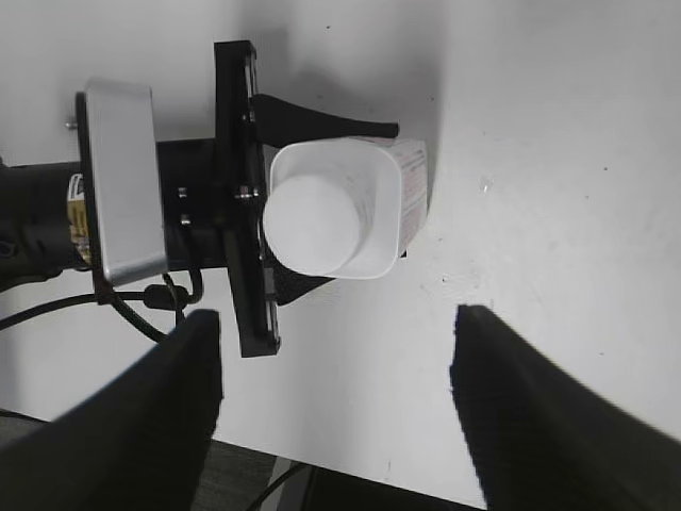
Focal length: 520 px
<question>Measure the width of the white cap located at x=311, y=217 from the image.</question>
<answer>roughly 0.036 m</answer>
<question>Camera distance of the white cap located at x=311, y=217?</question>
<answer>roughly 0.185 m</answer>
